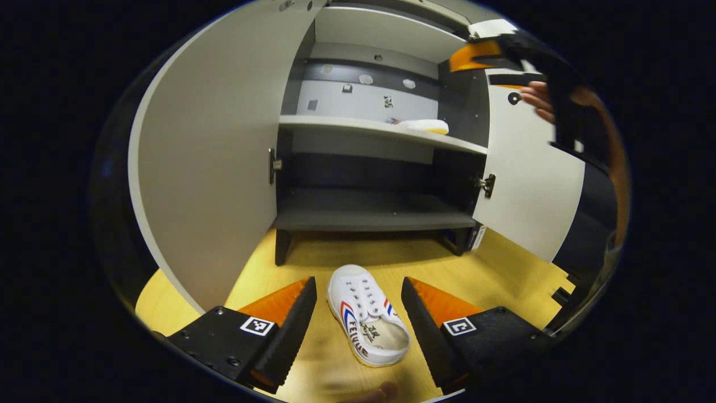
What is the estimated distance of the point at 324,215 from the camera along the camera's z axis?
33.7cm

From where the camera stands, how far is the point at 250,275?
11.34 inches

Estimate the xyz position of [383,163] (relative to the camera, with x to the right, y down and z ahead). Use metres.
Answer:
(0.079, -0.138, 0.562)

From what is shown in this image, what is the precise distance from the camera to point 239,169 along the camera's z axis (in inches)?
6.09

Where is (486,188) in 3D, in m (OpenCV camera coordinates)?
(0.293, -0.033, 0.339)

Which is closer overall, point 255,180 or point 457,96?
point 255,180

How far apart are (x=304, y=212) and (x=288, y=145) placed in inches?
8.65

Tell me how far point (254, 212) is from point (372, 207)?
0.856ft

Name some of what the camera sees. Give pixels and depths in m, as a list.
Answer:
- white shoe [368, 313]: 0.202 m
- open shoe cabinet [371, 211]: 0.385 m
- wooden floor [507, 262]: 0.384 m

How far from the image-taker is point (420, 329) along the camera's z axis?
8.1 centimetres

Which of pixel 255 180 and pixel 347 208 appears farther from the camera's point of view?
pixel 347 208

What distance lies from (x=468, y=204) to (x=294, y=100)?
56.8 cm

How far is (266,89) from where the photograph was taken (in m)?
0.165

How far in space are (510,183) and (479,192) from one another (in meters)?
0.093

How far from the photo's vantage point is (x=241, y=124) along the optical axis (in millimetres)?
138

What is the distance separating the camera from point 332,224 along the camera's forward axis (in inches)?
11.93

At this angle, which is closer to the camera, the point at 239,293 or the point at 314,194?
the point at 239,293

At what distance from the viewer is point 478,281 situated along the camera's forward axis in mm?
320
